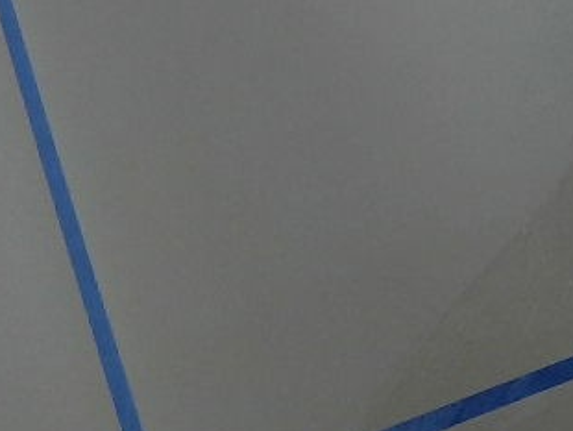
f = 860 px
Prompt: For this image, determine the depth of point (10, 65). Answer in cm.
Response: 46 centimetres

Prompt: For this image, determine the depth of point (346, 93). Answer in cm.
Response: 43 centimetres

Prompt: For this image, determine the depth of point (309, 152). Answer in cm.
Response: 43 centimetres

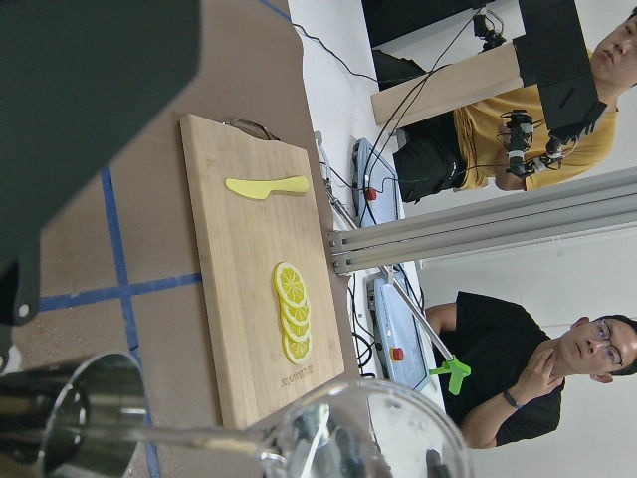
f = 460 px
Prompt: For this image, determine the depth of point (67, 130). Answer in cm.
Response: 7 centimetres

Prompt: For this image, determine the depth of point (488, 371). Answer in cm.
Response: 153 centimetres

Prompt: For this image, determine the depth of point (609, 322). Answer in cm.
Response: 140 centimetres

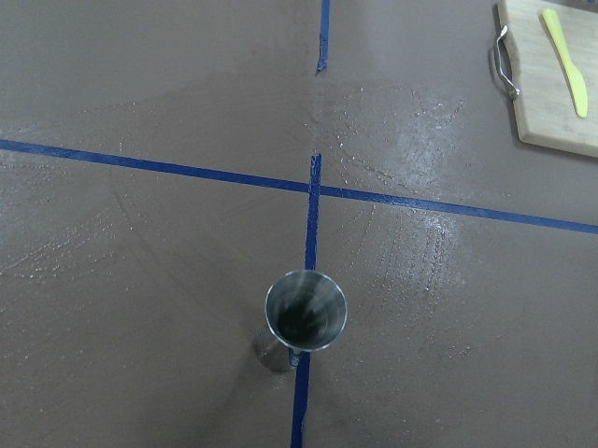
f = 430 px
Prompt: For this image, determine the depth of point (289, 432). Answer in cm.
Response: 32 centimetres

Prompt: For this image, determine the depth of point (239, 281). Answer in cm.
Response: 37 centimetres

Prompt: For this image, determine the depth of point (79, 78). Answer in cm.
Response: 43 centimetres

